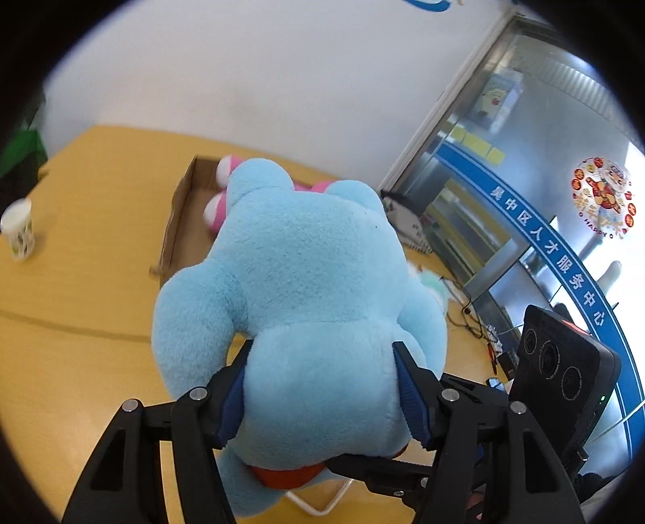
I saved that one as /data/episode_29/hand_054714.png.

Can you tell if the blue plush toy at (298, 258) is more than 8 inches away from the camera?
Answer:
no
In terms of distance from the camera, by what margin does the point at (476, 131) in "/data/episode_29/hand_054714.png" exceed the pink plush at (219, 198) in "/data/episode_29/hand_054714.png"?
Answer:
16.9 inches
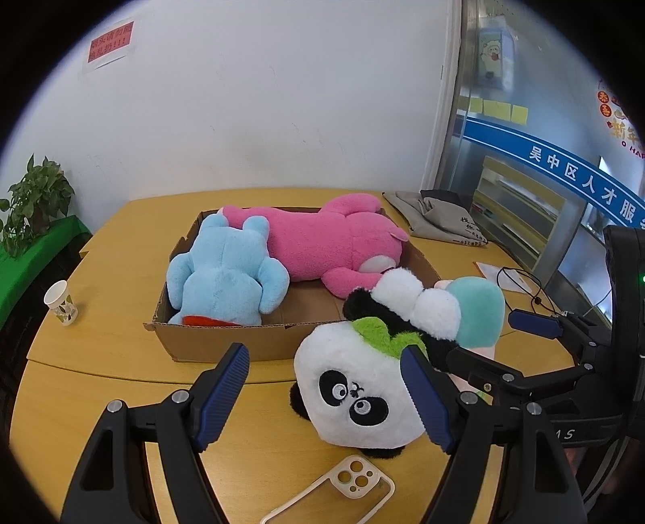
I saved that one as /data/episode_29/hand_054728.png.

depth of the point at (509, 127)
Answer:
22.3 inches
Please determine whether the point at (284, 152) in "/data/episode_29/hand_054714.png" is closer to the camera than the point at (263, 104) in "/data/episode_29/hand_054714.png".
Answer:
no
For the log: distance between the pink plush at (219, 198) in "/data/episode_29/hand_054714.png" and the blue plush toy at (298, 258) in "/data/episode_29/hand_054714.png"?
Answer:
11.9 inches
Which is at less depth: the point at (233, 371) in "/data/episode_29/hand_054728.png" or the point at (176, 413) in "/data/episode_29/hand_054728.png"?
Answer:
the point at (176, 413) in "/data/episode_29/hand_054728.png"
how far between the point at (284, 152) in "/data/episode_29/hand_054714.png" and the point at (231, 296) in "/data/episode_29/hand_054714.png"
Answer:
34.3 inches
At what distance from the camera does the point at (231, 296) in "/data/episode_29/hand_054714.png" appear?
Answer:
3.9 inches
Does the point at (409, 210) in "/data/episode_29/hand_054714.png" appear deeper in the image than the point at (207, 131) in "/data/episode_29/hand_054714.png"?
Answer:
yes
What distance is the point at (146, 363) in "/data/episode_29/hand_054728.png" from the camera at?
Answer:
11.5 inches
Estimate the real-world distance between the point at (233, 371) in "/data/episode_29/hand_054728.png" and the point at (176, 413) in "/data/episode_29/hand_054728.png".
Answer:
1.4 inches
